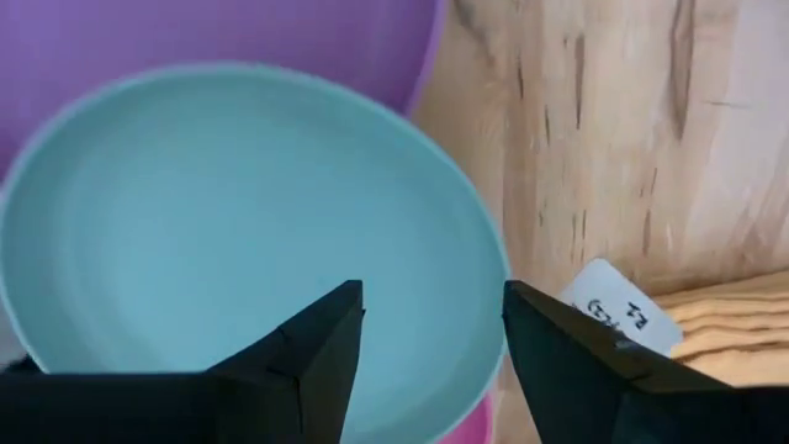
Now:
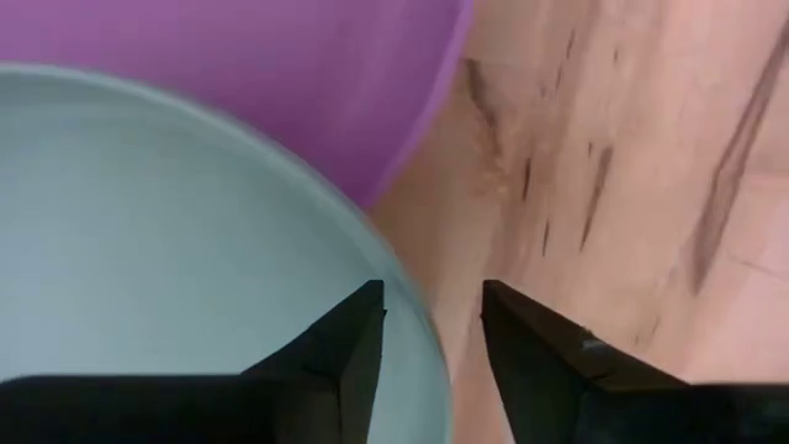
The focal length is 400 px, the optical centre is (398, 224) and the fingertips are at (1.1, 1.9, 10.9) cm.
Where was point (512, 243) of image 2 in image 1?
[521, 137]
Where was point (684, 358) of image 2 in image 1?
[685, 201]
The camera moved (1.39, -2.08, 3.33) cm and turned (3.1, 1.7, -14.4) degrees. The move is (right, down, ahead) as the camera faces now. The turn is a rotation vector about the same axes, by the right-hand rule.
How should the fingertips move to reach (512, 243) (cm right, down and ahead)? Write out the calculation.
Match in image 1: (521, 137)
Lens distortion: small
Corrected for the turn = (521, 137) rotated by (-3.1, -1.7, 14.4) degrees = (522, 191)
Disparity in y = 191 - 243 = -52 px
Pixels from centre = 191 - 224 = -33 px
Depth = (focal length * move down - pixels from centre * move ahead) / disparity = (400 * (-2.08) - (-33) * 3.33) / (-52) = (-832 - (-109.89)) / (-52) = -722.11 / (-52) = 13.9 cm
Right of the camera = (x - centre x) * depth / focal length = (512 - 398) * 13.9 / 400 = 4.0 cm
Down from the camera = (y - centre y) * depth / focal length = (243 - 224) * 13.9 / 400 = 0.7 cm
From the fingertips = (right, down, depth) - fingertips = (4.0, 0.7, 13.9) - (1.1, 1.9, 10.9) = (2.9, -1.2, 3.0) cm
Is that point where the fingertips would close? no
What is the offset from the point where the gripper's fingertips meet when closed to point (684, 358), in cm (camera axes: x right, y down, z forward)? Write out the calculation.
Match in image 1: (685, 201)
Lens distortion: small
Corrected for the turn = (685, 201) rotated by (-3.1, -1.7, 14.4) degrees = (662, 292)
Disparity in y = 292 - 358 = -66 px
Pixels from centre = 292 - 224 = 68 px
Depth = (focal length * move down - pixels from centre * move ahead) / disparity = (400 * (-2.08) - 68 * 3.33) / (-66) = (-832 - 226.44) / (-66) = -1058.44 / (-66) = 16.0 cm
Right of the camera ~ 11.6 cm
Down from the camera ~ 5.5 cm
From the fingertips = (right, down, depth) - fingertips = (11.6, 5.5, 16.0) - (1.1, 1.9, 10.9) = (10.5, 3.6, 5.1) cm
Is that point where the fingertips would close? no
